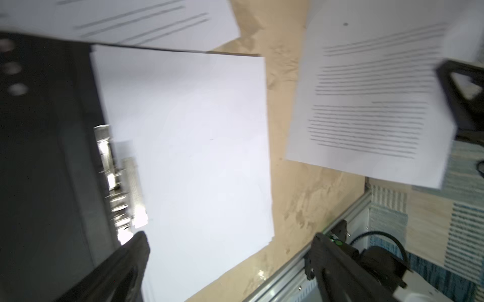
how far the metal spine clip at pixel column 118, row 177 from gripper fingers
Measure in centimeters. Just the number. 14.6
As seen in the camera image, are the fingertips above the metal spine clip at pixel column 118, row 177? no
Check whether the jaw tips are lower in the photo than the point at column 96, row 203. yes
